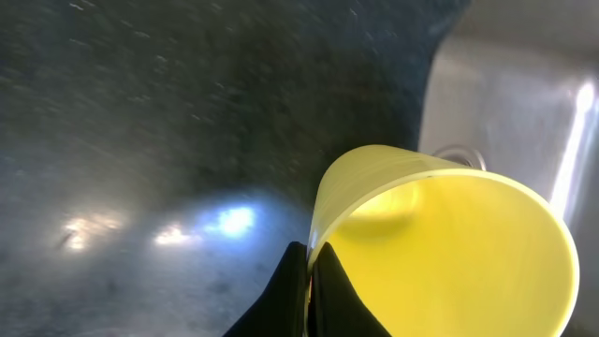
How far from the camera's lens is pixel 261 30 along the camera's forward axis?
14.4 cm

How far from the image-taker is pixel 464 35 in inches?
6.96

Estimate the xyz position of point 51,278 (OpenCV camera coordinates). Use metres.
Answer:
(-0.110, 0.049, 0.136)

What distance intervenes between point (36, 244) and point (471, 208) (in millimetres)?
190

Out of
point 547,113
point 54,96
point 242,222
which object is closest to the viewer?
point 54,96

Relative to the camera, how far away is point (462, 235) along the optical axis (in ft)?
0.441

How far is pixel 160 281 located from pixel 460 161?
0.616ft

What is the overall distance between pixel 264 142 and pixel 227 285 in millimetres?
79

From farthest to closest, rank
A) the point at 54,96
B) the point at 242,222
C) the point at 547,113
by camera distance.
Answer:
the point at 547,113 → the point at 242,222 → the point at 54,96

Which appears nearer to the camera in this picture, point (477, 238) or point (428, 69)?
point (477, 238)

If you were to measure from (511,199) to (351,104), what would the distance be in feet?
0.289

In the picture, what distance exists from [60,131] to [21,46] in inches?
1.36

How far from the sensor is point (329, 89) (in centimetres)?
15.9

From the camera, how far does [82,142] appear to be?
13.1cm

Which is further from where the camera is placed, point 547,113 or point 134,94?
point 547,113

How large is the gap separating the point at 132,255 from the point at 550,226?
0.551ft

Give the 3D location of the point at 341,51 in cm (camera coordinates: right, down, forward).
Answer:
(2.5, -6.1, 15.7)

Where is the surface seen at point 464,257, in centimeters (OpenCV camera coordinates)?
(7.5, 3.8, 13.1)

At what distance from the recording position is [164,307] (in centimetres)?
15.4

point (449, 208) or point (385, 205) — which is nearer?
point (449, 208)

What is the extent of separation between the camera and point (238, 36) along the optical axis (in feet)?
0.465

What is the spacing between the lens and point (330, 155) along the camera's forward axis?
16.6cm

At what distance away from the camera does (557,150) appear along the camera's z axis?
21.3 cm
